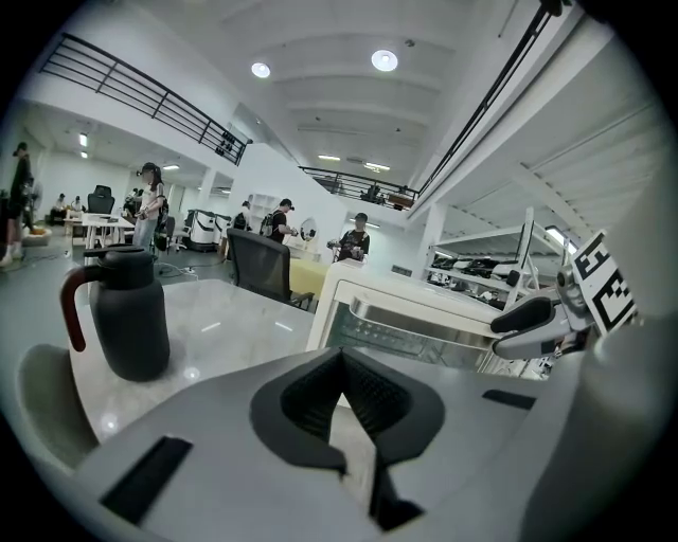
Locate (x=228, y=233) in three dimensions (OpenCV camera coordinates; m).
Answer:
(-0.645, -0.213, 0.807)

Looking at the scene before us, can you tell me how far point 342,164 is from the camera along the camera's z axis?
5.380 m

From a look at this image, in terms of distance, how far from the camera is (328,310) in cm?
22.1

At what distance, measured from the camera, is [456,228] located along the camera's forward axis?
356.3 cm

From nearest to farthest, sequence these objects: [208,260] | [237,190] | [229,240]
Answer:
[229,240] → [208,260] → [237,190]

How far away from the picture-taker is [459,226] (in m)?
3.395

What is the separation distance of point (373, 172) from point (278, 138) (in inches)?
146.43

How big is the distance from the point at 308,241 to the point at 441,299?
12.193ft

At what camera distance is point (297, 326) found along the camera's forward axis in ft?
1.699

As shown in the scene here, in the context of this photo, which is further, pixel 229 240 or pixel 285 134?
pixel 285 134

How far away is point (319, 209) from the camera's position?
3.768 meters

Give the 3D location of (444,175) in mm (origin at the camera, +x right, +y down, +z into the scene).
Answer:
(1663, -1515, 2061)

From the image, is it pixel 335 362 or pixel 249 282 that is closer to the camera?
pixel 335 362

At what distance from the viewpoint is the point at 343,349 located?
0.100 metres

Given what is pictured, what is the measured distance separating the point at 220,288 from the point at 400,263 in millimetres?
5518

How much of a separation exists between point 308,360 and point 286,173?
475.7 centimetres

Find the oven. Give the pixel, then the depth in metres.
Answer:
(413, 329), 0.193 metres

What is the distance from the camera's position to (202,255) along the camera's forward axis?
3202 millimetres
